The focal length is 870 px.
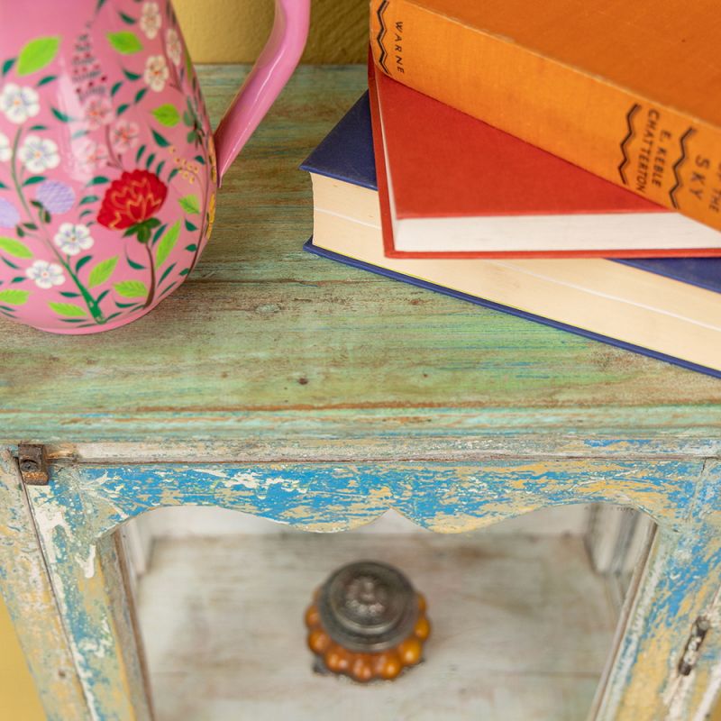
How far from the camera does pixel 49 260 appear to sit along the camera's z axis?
44 cm

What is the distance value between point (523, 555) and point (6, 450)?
0.75 meters

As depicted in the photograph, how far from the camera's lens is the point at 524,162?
0.50 metres

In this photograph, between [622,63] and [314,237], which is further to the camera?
[314,237]

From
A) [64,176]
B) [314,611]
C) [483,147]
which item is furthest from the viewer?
[314,611]

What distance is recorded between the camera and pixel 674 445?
547 millimetres

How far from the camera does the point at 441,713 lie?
94 centimetres

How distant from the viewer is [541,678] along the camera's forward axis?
978 millimetres

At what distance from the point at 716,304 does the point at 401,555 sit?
723 millimetres

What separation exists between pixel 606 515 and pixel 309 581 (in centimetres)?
38

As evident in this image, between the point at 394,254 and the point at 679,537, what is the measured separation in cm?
30

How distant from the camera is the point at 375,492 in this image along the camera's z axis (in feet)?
1.91

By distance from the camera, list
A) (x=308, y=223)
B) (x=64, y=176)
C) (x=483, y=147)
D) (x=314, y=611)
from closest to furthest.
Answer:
1. (x=64, y=176)
2. (x=483, y=147)
3. (x=308, y=223)
4. (x=314, y=611)

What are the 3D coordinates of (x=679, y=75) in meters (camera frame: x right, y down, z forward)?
(0.17, -0.15, 0.47)

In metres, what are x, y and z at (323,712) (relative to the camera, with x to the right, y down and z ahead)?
(-0.04, 0.38, 0.95)

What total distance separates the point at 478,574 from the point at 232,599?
1.01 ft

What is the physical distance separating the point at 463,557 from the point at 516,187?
726 millimetres

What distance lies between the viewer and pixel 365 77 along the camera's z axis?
75 cm

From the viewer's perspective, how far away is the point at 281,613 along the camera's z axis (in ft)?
3.44

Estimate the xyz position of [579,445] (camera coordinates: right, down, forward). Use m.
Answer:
(0.14, 0.05, 0.55)

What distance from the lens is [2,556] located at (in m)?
0.61

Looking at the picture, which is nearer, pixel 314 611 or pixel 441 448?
pixel 441 448
